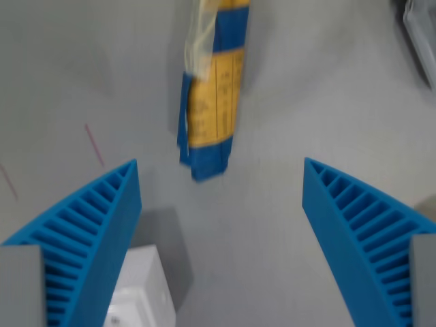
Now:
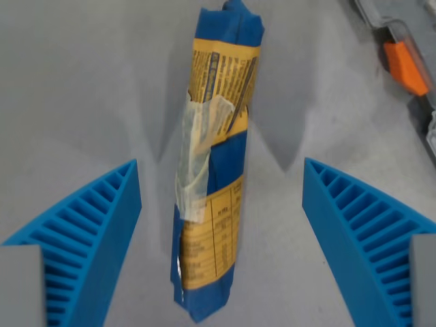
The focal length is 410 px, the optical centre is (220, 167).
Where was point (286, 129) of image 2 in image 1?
[283, 12]
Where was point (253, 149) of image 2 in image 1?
[253, 31]
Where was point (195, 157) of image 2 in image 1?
[204, 13]
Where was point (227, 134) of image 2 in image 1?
[231, 3]
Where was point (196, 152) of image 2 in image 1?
[205, 9]
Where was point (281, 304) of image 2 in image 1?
[272, 186]
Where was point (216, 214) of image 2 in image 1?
[219, 77]
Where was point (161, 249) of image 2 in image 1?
[167, 128]
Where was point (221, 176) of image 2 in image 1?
[225, 40]
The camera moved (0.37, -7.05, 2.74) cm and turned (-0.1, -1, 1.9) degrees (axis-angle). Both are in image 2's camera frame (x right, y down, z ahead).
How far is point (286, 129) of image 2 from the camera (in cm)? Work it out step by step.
Same point in image 1: (283, 12)
Lens distortion: small
With the camera's turn undone = (283, 12) rotated by (0.1, 1, -1.9) degrees = (285, 9)
Parallax in y = 9 - 129 = -120 px
Pixels from centre = 9 - 167 = -158 px
Depth = (focal length * move down - pixels from centre * move ahead) / parallax = (410 * (-7.05) - (-158) * 2.74) / (-120) = (-2890.5 - (-432.92)) / (-120) = -2457.58 / (-120) = 20.5 cm
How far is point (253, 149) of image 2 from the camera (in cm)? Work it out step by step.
Same point in image 1: (253, 31)
Lens distortion: small
With the camera's turn undone = (253, 31) rotated by (0.1, 1, -1.9) degrees = (256, 29)
Parallax in y = 29 - 149 = -120 px
Pixels from centre = 29 - 167 = -138 px
Depth = (focal length * move down - pixels from centre * move ahead) / parallax = (410 * (-7.05) - (-138) * 2.74) / (-120) = (-2890.5 - (-378.12)) / (-120) = -2512.38 / (-120) = 20.9 cm
